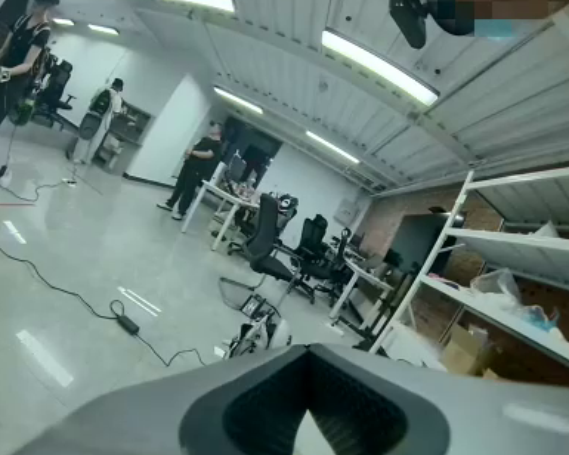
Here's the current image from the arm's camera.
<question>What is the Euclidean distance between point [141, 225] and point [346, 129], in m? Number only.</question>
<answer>3.52</answer>
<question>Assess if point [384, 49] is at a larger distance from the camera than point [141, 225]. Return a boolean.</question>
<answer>False</answer>
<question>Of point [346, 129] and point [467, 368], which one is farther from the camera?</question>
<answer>point [346, 129]</answer>
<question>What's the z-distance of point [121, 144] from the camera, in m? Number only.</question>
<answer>3.19</answer>
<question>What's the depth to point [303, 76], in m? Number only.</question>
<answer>2.91</answer>
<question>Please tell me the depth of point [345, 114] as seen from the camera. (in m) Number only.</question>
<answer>3.32</answer>
